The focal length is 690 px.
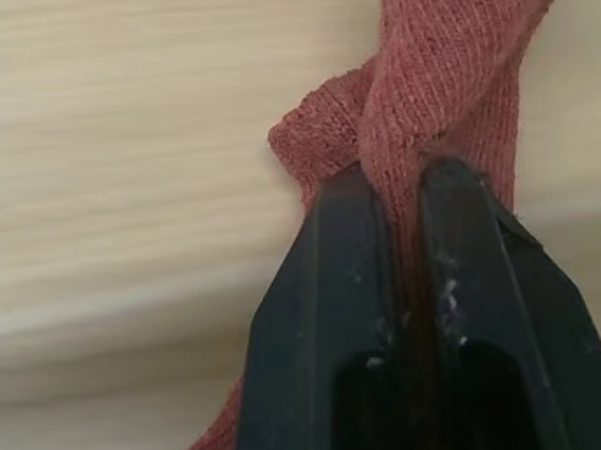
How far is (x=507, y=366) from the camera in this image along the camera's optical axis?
63 mm

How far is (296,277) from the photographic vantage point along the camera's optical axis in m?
0.078

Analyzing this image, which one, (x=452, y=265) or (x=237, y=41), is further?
(x=237, y=41)

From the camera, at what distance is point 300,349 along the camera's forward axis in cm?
6.9

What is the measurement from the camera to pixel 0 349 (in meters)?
0.113

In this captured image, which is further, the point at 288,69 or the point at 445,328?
the point at 288,69

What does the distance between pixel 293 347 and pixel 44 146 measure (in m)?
0.076

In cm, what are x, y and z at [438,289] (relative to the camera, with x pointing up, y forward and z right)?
(-0.6, 6.9, 1.4)

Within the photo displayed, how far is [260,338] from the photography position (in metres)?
0.072

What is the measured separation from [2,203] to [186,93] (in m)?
0.037

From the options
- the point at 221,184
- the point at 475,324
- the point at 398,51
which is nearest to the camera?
the point at 475,324

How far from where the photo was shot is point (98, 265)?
119 millimetres

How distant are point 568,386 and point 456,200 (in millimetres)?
25

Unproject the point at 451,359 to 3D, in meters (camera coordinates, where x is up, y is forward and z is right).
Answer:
(-0.012, 0.065, 0.014)

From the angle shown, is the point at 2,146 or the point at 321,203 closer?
the point at 321,203

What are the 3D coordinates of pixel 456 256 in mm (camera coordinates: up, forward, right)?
(-3, 72, 16)

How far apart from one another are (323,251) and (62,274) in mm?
58

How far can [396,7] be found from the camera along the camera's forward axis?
91 millimetres

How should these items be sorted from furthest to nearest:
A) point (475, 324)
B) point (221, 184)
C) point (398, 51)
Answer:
point (221, 184)
point (398, 51)
point (475, 324)

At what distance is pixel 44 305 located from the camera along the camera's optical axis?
0.380ft

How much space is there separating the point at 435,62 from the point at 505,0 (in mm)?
13

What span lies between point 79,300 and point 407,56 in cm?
6.6

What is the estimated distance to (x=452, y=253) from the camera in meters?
0.073
